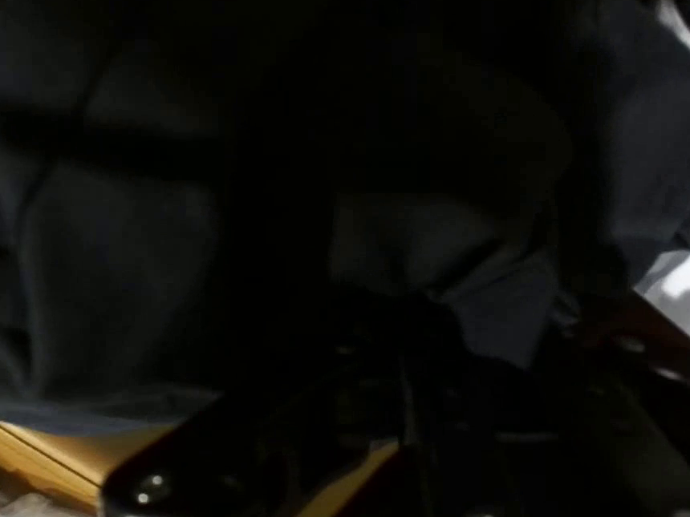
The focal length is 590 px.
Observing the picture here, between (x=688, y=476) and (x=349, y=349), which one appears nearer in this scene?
(x=688, y=476)

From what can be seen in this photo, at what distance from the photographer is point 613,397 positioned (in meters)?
0.098

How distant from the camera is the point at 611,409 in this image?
9.5 cm

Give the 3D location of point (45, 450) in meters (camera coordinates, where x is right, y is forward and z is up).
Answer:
(-0.150, 0.295, -0.096)

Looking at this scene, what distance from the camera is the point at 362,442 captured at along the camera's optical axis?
126 mm

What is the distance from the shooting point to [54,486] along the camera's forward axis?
0.300 meters

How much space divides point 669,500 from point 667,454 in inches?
0.45

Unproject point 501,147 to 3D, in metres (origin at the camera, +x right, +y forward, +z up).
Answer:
(0.035, 0.131, 0.025)

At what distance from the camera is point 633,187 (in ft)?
0.476

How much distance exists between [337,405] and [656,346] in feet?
0.216

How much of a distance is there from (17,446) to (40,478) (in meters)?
0.020

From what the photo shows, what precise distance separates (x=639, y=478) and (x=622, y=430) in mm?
13

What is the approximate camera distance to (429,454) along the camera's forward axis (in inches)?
3.25

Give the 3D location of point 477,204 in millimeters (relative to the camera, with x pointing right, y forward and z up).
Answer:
(29, 128, 12)

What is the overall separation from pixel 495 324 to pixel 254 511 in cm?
7.0

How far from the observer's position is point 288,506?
0.346 feet

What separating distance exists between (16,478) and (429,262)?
0.277 metres

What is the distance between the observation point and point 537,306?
13.2 centimetres

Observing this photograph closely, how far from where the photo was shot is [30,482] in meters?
0.303

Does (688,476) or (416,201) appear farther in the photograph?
(416,201)
